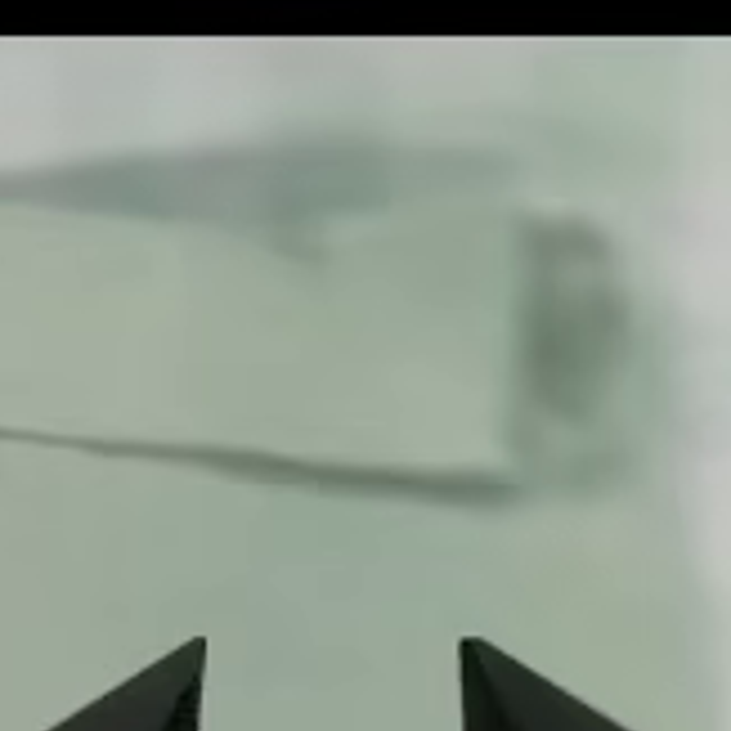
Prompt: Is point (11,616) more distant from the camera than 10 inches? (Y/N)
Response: Y

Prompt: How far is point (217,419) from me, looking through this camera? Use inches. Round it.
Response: Roughly 14 inches

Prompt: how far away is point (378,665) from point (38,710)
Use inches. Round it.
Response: Roughly 6 inches

